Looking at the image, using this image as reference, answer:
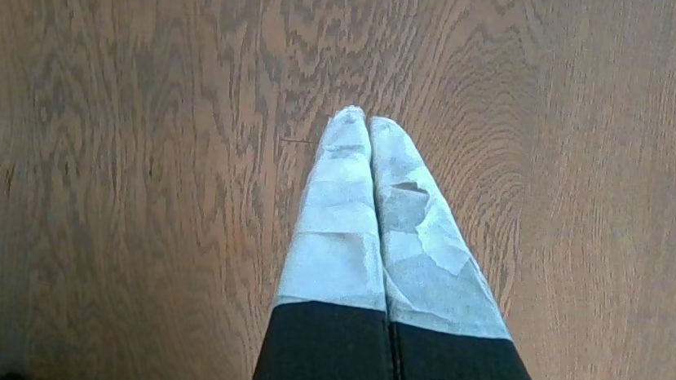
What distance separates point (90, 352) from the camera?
58.7 centimetres

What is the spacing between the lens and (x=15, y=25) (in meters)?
0.523

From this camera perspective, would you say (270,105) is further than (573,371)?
No

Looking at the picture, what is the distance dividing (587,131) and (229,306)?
1.427 feet

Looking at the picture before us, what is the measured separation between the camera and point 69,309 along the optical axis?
0.577 m

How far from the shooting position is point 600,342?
0.619 metres

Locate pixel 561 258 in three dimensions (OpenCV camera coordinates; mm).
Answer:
(248, 75, 598)

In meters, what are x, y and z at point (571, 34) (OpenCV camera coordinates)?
(0.246, -0.165, 0.553)

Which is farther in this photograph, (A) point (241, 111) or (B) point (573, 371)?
(B) point (573, 371)

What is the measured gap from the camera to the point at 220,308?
0.586 metres

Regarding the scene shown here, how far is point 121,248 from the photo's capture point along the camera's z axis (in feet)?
1.865

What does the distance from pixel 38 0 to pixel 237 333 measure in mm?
415

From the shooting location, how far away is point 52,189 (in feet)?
1.818

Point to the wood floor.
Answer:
[37,108]

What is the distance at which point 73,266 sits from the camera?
0.569 meters

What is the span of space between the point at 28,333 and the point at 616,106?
0.694 m

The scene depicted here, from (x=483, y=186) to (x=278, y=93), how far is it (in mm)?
244
